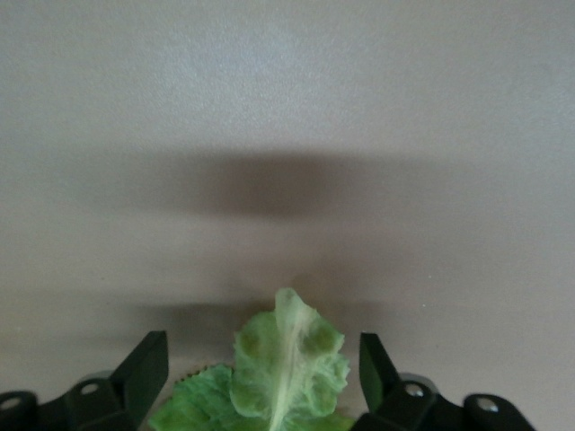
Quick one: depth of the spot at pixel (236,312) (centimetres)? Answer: 18.1
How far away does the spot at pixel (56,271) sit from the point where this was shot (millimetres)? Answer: 170
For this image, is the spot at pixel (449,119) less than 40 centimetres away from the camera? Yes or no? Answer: yes
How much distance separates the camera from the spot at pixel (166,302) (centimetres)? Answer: 17.7
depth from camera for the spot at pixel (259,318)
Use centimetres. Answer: 17.6
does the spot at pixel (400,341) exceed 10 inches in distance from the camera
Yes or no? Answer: no
